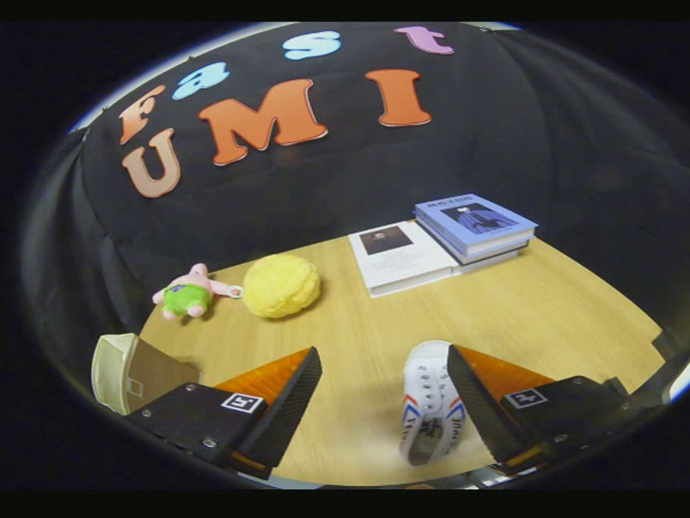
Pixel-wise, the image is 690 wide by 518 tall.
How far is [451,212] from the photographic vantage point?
555mm

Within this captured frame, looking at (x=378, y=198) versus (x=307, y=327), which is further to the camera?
(x=378, y=198)

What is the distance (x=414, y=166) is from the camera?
0.695 meters

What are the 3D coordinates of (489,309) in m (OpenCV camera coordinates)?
(0.239, 0.096, 0.359)

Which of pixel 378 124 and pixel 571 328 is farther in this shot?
pixel 378 124

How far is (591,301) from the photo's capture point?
0.926 ft

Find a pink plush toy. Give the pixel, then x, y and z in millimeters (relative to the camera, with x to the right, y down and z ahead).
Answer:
(192, 292), at (-366, 87, 513)

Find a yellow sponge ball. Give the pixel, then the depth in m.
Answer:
(282,286), 0.418 m

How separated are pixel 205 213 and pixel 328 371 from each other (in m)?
0.716

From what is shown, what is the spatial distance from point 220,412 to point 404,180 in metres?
0.771

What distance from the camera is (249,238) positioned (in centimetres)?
80.8

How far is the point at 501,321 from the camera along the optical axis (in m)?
0.328

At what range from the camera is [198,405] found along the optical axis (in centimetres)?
6.8

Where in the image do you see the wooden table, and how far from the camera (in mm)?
(543, 309), 315 mm

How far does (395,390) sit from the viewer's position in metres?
0.275

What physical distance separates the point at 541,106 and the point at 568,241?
71.0cm

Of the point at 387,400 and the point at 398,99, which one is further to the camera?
the point at 398,99

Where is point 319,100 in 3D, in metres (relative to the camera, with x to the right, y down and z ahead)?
(-0.095, -0.520, 0.582)

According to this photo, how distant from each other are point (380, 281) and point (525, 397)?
39.9cm

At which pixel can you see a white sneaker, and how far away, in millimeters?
[427, 409], 189 millimeters

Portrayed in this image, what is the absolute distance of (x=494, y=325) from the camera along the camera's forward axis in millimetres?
324

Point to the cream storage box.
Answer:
[124,372]
